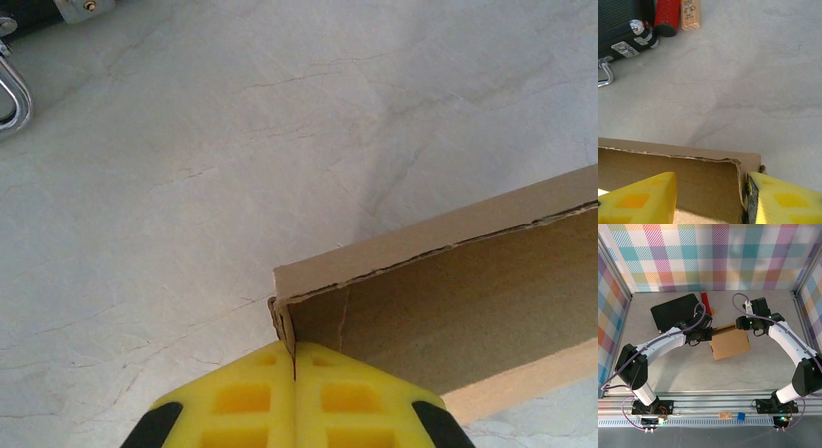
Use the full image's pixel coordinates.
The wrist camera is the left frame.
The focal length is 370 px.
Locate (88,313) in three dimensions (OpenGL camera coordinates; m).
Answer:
(-0.108, -0.046, -0.192)

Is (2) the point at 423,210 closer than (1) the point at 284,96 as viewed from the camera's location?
No

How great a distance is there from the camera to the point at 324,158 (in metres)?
0.230

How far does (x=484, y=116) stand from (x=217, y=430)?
27.9 centimetres

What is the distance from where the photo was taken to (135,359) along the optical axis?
196mm

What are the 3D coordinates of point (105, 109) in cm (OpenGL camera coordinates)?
(-10.3, 6.3, -20.0)

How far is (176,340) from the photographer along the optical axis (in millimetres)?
202

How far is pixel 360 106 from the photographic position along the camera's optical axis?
239 mm

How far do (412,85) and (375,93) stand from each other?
3.0cm

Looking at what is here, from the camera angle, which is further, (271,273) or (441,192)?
(441,192)

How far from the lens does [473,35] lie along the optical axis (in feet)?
0.873

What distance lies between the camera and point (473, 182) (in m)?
0.258

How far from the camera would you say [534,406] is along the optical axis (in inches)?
10.19

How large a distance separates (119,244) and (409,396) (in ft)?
0.580

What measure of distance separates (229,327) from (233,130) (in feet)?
0.375

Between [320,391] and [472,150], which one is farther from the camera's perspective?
[472,150]

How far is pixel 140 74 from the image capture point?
205mm
